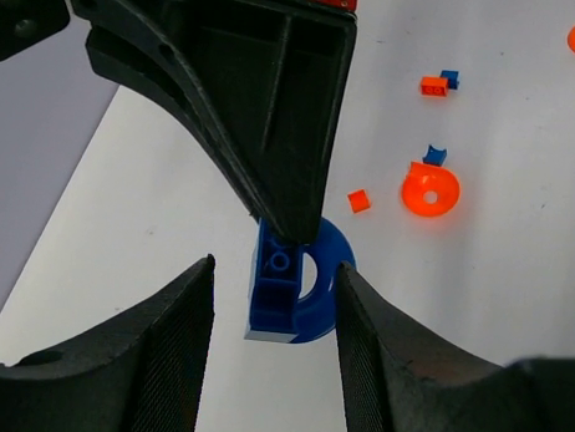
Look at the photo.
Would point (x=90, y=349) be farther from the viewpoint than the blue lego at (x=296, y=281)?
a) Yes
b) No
b
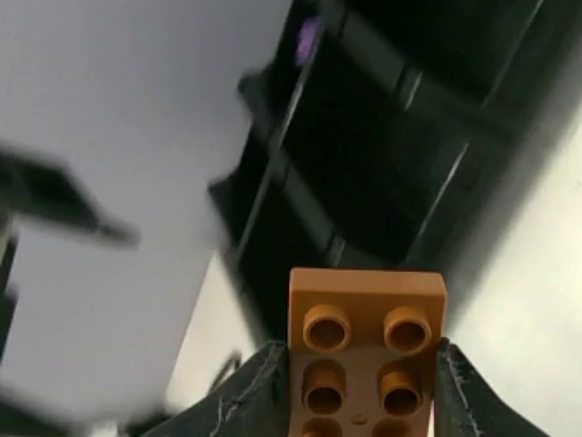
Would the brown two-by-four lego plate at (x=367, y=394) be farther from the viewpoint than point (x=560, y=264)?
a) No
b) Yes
a
